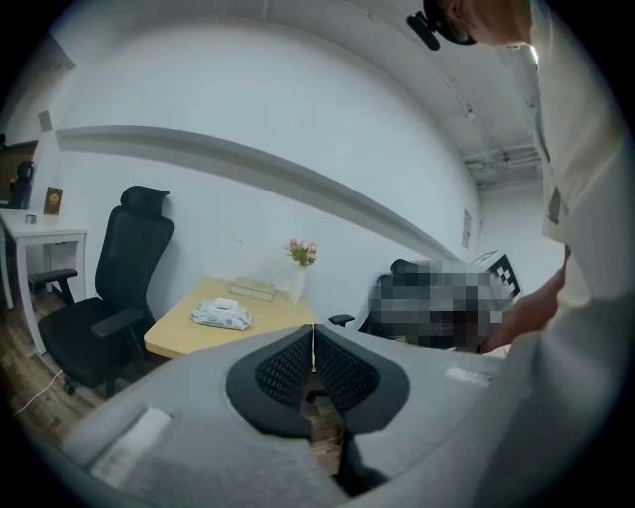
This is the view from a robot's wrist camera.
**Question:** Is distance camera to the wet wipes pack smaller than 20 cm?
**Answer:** Nope

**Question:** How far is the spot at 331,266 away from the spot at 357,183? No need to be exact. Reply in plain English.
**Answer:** My estimate is 60 cm.

